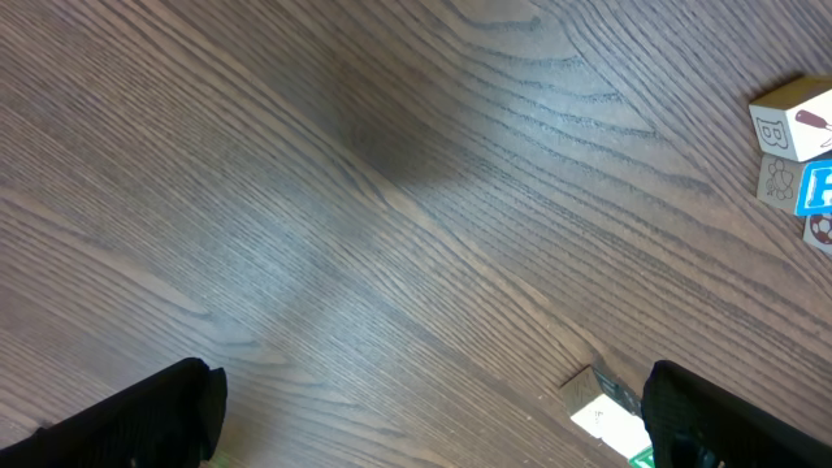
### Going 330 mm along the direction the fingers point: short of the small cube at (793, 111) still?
nope

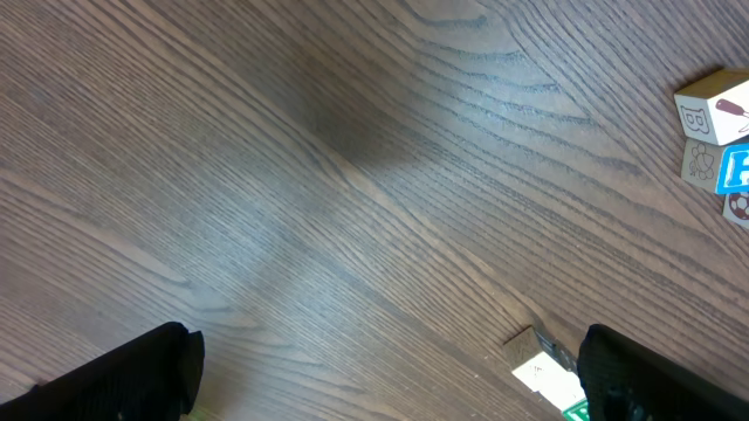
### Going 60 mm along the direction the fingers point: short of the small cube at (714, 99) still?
yep

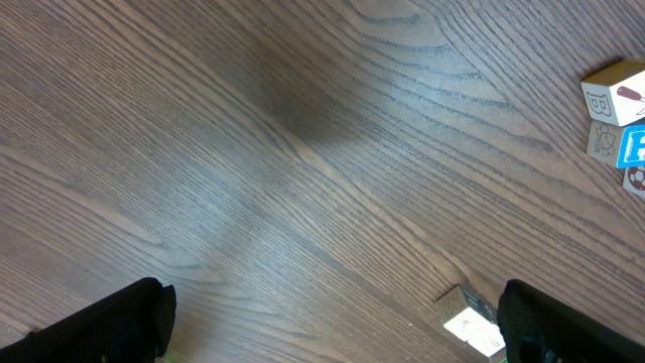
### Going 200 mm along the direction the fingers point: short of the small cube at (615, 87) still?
nope

